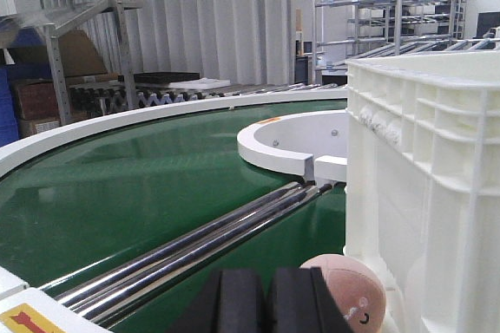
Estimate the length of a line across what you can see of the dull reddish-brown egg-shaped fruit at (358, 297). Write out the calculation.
True span ≈ 6.8 cm
Edge pixels: (324, 254), (381, 325)
Apparent span = √((381 - 324)² + (325 - 254)²) = 91 px
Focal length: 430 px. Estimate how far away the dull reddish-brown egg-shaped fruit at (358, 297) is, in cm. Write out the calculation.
Depth = focal length × true span / apparent span = 430 × 6.8 / 91 = 32.1 cm
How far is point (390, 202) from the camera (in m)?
0.378
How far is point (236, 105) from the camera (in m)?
1.993
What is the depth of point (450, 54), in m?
0.453
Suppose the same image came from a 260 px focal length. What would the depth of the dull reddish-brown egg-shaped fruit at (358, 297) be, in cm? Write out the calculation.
Depth = focal length × true span / apparent span = 260 × 6.8 / 91 = 19.4 cm
